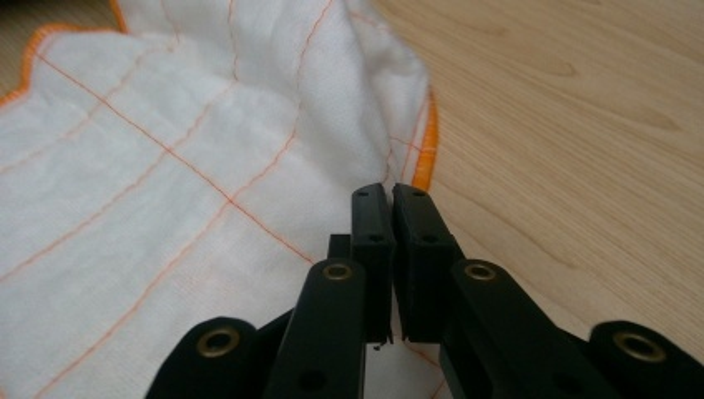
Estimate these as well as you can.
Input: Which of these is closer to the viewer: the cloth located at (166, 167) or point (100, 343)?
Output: point (100, 343)
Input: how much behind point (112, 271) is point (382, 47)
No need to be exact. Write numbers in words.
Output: forty-seven millimetres
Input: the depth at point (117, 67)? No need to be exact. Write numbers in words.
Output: one hundred sixty-nine millimetres
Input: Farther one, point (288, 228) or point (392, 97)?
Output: point (392, 97)
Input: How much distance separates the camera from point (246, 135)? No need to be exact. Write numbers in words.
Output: one hundred forty-two millimetres
